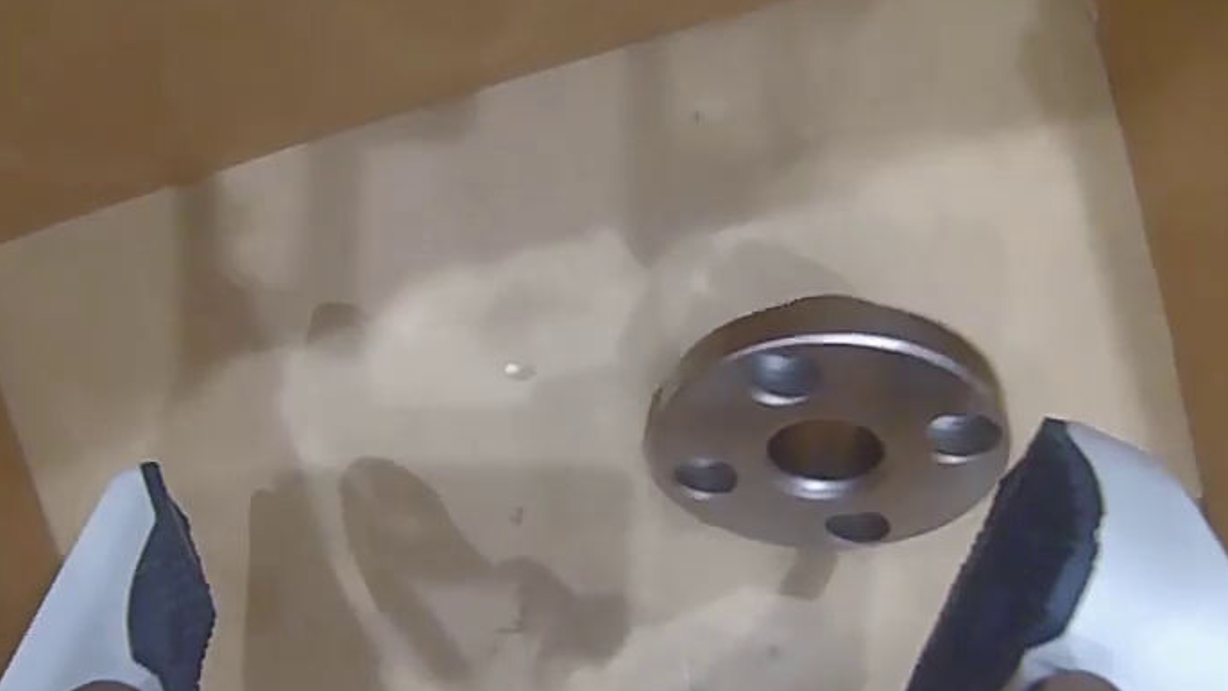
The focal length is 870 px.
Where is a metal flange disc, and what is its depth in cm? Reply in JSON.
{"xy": [824, 443], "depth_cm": 14.8}
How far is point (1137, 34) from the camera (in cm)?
15.2
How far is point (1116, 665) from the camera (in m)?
0.078
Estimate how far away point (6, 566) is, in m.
0.156
